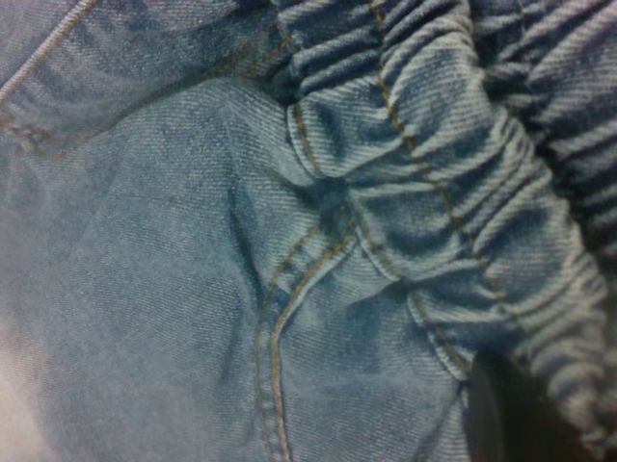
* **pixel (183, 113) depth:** 6 inches
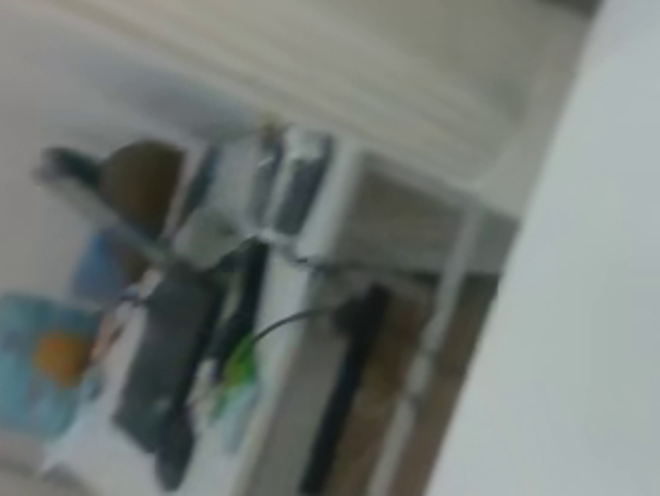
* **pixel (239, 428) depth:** 62 inches
